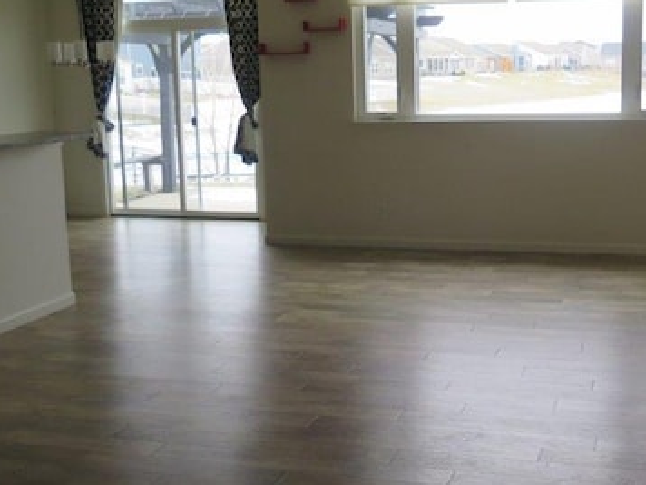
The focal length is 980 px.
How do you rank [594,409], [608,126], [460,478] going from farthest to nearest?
[608,126]
[594,409]
[460,478]

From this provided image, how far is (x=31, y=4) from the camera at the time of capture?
32.5 feet

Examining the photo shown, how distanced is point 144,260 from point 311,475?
4598mm

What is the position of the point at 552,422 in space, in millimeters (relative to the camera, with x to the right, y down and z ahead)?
(924, 724, 3877)

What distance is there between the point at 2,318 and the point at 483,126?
400cm

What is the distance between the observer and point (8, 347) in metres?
5.31

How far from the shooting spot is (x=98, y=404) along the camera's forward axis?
4.33m

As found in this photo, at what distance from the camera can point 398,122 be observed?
316 inches

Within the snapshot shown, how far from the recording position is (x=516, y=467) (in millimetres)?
3440

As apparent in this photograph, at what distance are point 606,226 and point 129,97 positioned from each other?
5140 millimetres

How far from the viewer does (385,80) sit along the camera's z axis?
815 cm

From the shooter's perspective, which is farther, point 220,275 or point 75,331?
point 220,275

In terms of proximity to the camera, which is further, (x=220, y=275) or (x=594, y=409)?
(x=220, y=275)

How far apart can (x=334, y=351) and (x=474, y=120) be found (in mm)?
3366

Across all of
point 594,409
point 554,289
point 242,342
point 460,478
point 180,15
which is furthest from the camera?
point 180,15

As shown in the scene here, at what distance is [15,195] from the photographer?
5.71 metres

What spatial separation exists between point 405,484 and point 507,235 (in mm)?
4721

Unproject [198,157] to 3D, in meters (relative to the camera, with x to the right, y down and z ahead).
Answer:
(-1.26, -0.87, 10.10)

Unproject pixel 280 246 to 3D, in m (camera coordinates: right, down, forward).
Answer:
(-0.36, 0.03, 8.40)

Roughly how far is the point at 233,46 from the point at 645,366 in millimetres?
5712

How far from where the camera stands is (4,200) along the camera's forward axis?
221 inches

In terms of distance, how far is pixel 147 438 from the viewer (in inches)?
153

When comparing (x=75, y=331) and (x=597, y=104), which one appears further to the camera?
(x=597, y=104)
